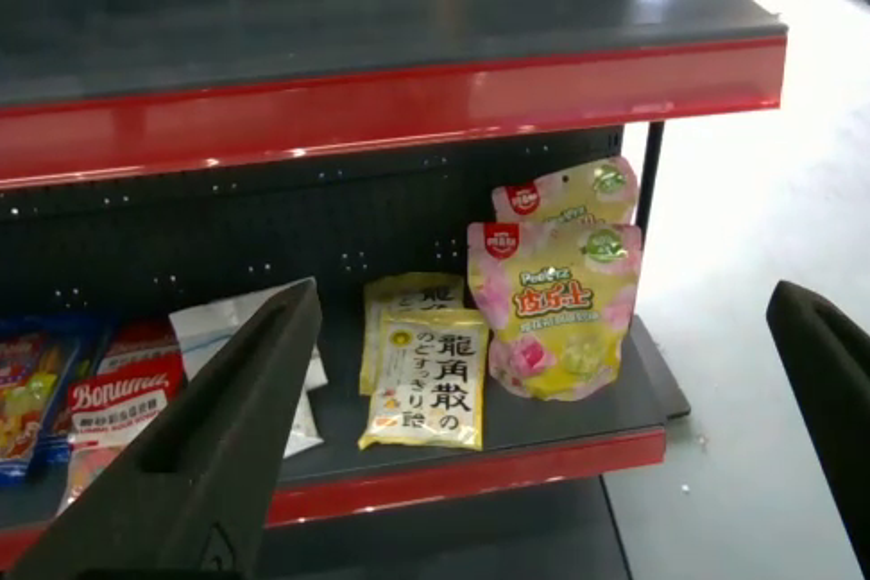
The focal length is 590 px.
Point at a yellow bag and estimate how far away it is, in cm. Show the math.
Position in the image: (432, 355)
Opposite edges: (379, 376), (483, 383)
Size in the image = sqrt((483 - 379)^2 + (383 - 376)^2) = 104 px
Real size ≈ 11.8 cm
Depth = focal length * real size / size in the image = 590 * 11.8 / 104 = 66.9 cm
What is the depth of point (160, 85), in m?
0.302
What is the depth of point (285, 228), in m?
0.746
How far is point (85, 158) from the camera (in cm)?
30.6
